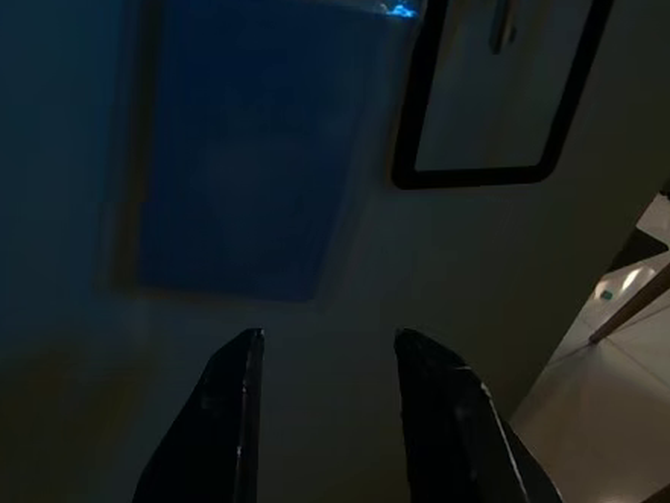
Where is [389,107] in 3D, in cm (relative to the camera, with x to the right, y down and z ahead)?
(1.6, -4.4, 19.3)

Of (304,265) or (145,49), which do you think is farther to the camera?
(304,265)

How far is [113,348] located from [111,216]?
0.147 feet

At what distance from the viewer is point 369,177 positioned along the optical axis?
0.206m

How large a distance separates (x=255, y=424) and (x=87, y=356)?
0.354 feet

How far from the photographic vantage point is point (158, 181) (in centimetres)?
15.4

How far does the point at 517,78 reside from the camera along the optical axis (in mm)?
218

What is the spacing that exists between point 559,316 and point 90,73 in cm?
33.4

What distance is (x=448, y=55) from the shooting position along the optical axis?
19.4 centimetres

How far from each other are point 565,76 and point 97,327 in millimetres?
180

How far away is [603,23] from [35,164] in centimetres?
18.9

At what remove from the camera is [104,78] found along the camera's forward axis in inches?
5.38

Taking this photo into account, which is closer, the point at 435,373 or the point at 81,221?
the point at 435,373

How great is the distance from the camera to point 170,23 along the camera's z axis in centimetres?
13.5

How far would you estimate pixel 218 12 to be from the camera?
0.137m

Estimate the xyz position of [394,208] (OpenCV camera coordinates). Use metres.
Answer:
(0.021, -0.015, 0.224)

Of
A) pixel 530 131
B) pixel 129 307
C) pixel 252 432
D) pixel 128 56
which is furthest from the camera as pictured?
pixel 530 131

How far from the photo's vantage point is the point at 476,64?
20.3 centimetres

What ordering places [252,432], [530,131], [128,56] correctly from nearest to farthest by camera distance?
[252,432] < [128,56] < [530,131]

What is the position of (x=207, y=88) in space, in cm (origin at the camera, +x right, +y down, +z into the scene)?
(-3.0, -3.8, 14.5)

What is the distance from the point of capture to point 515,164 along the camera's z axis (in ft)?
0.803

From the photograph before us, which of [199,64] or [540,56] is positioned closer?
[199,64]

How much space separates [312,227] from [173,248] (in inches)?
1.68
